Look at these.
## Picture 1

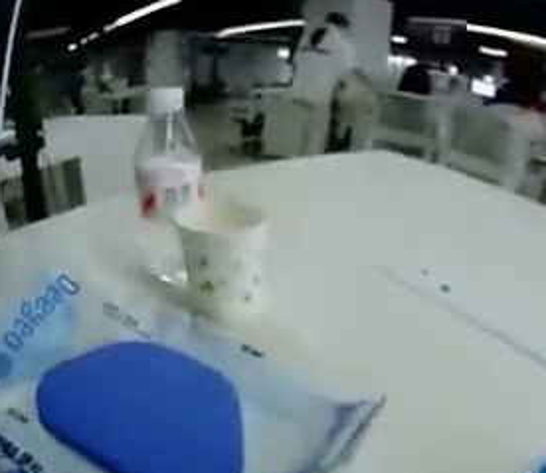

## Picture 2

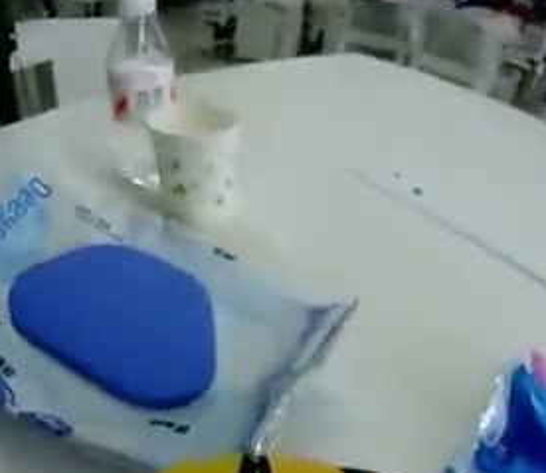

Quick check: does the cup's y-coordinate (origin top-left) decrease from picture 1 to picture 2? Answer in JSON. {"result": "yes"}
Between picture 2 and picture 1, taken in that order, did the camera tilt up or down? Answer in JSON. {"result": "up"}
